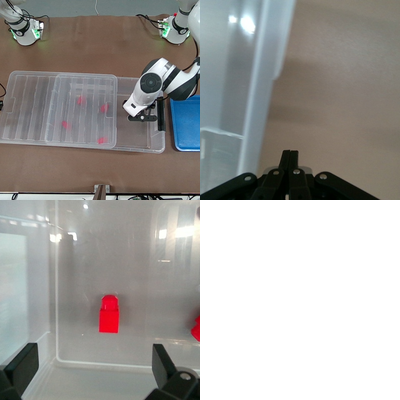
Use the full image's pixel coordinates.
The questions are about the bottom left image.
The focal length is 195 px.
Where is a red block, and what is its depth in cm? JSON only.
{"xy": [110, 313], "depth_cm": 29.3}
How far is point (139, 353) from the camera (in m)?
0.347
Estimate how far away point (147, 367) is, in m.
0.350
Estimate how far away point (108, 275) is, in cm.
32.5
